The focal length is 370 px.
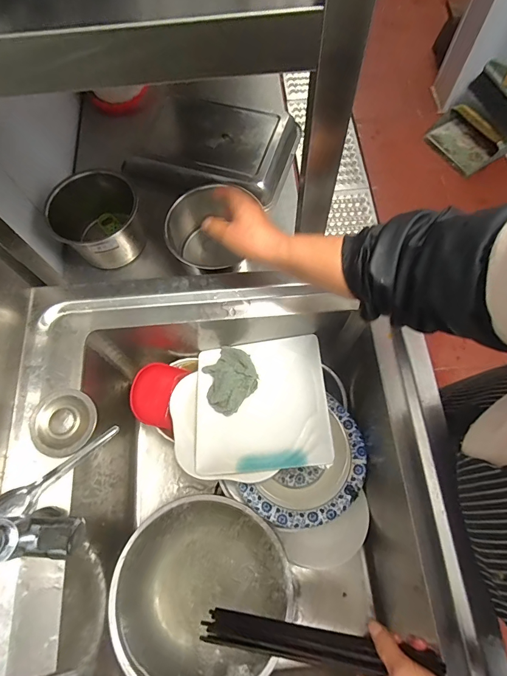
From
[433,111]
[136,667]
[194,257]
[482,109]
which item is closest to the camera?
[136,667]

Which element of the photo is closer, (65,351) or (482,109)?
(65,351)

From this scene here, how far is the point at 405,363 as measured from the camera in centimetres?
50.8

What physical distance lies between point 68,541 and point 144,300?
1.015ft

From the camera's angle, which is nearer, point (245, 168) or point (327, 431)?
point (327, 431)

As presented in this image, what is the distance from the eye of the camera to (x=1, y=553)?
1.169 ft

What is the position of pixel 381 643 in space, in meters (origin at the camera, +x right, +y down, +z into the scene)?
(0.127, 0.303, 0.369)

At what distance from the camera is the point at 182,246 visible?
672mm

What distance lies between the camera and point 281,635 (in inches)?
16.15

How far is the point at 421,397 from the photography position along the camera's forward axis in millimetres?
495

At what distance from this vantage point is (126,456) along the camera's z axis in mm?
652

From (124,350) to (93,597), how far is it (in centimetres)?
36.1

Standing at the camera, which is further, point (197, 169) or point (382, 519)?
point (197, 169)

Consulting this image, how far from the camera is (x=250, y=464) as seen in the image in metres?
0.560

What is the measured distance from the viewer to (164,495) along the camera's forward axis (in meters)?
0.670

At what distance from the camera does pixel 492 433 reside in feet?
0.981

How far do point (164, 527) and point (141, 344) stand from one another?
0.969 feet

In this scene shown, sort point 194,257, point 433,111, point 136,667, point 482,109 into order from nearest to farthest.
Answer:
point 136,667 < point 194,257 < point 482,109 < point 433,111

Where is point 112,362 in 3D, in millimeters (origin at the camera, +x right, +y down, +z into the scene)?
(-239, 41, 629)

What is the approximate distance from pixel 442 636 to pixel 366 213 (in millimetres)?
1429

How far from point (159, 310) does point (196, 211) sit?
0.206 metres

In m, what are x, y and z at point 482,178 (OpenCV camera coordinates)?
(0.962, -0.669, 1.560)

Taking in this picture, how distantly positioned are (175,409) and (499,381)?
47.2 cm
